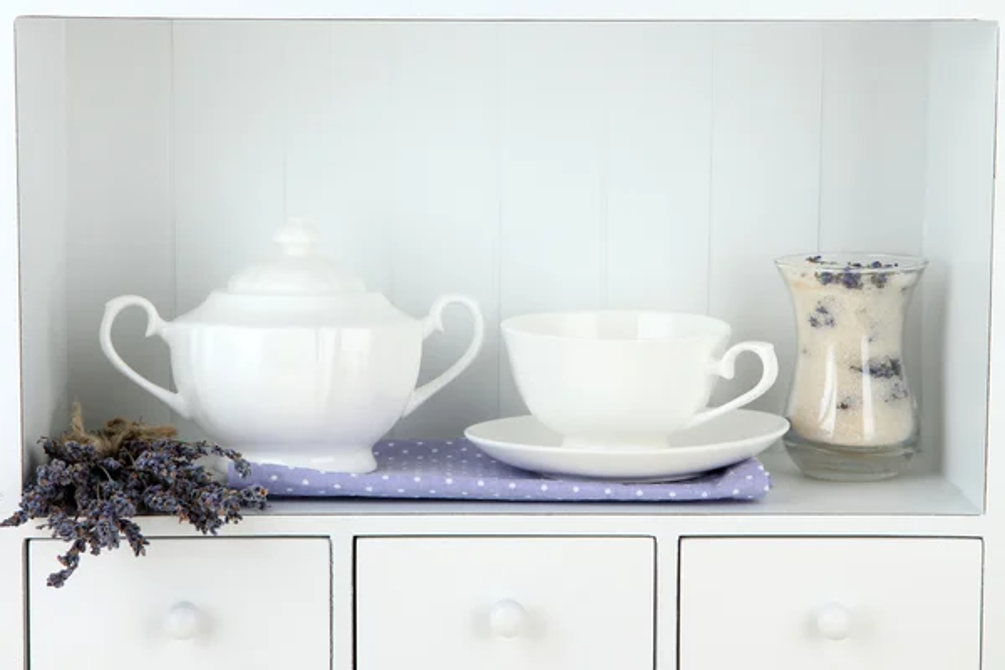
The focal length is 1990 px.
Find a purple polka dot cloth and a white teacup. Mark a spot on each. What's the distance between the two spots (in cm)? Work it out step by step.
Purple polka dot cloth: at (494, 479), depth ≈ 90.8 cm
White teacup: at (625, 374), depth ≈ 90.8 cm
Offset in the image plane ≈ 7.7 cm
Depth offset = 90.8 - 90.8 = 0.0 cm
Distance = √(offset in the image plane² + depth offset²) = √(7.7² + 0.0²) = 7.7 cm
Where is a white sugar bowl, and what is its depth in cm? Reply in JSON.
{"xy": [295, 359], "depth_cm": 90.8}
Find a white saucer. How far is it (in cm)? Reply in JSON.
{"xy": [628, 463], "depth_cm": 90.9}
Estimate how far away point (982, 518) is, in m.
0.88
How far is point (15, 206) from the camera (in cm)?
86.6
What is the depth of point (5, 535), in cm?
87.2
